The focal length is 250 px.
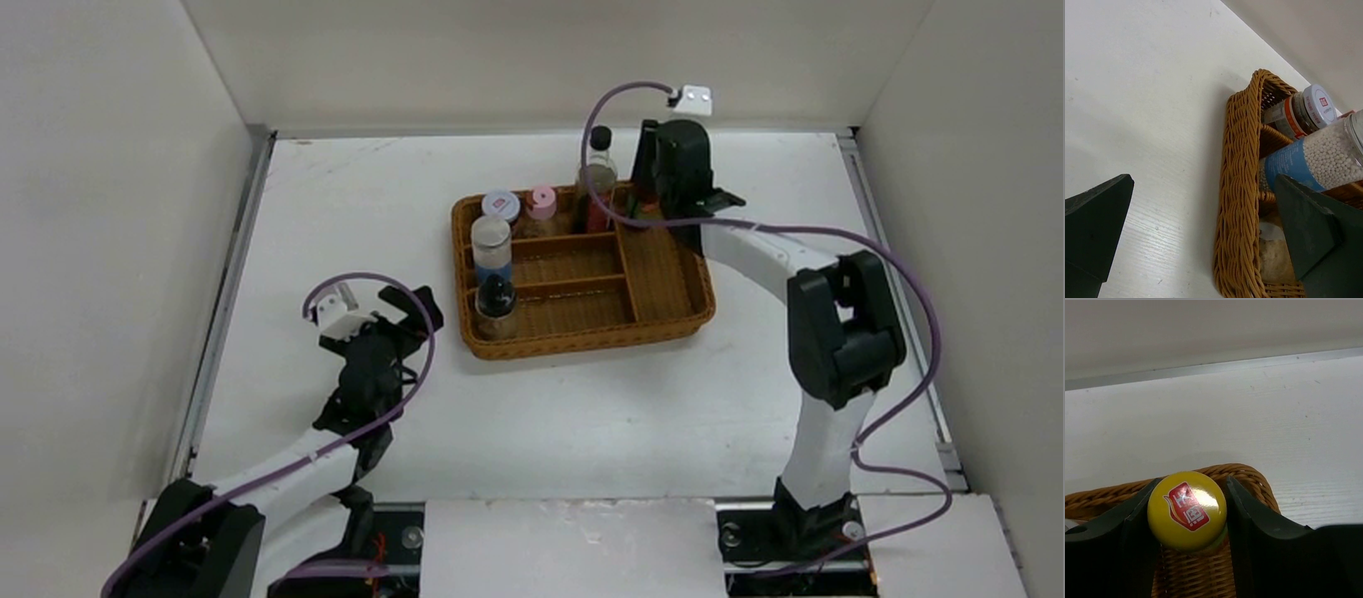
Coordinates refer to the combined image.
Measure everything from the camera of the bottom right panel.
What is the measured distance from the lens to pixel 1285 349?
0.37 m

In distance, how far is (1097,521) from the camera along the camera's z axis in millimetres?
83

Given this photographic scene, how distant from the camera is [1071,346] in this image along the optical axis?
13.25 inches

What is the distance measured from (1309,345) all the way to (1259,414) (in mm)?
140

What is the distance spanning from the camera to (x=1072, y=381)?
37.9 centimetres

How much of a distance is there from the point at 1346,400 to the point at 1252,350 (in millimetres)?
151

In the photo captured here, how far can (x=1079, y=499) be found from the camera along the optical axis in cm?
24.5

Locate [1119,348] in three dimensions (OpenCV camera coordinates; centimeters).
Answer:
(-13.8, -14.7, 35.1)

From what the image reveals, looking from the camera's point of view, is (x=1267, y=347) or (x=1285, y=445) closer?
(x=1285, y=445)

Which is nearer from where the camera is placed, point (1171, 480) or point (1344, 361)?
point (1171, 480)

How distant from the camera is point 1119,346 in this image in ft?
1.14

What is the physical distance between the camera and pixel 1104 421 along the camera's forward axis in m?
0.34

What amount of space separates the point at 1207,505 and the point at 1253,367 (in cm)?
30.1

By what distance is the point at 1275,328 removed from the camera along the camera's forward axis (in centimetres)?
34.1

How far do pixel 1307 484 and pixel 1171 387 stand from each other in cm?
22.7

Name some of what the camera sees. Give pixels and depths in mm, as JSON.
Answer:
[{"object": "metal strip", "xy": [1251, 365], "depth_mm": 364}, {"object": "red sauce bottle", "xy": [1187, 510], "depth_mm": 102}]

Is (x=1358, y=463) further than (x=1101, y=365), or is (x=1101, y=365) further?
(x=1101, y=365)

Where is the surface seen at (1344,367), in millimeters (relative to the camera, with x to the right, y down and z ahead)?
(185, -115, 352)
